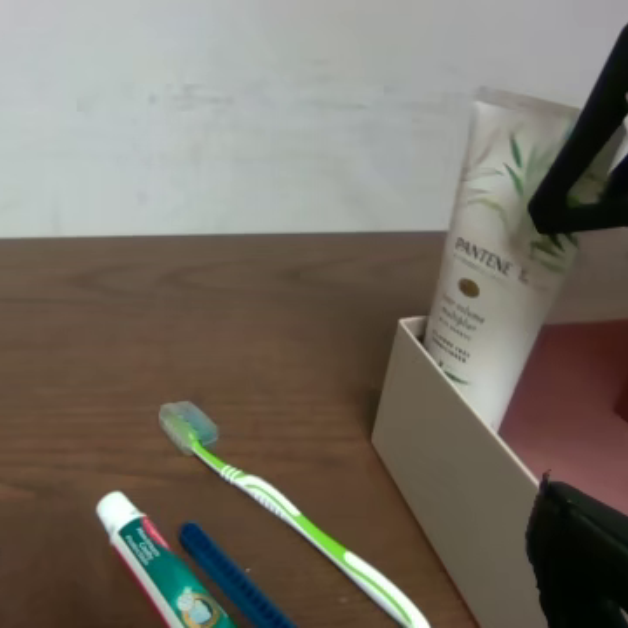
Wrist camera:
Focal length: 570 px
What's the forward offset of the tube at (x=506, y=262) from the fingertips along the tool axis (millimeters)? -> The tube at (x=506, y=262) is 161 mm ahead.
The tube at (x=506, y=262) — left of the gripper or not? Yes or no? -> No.
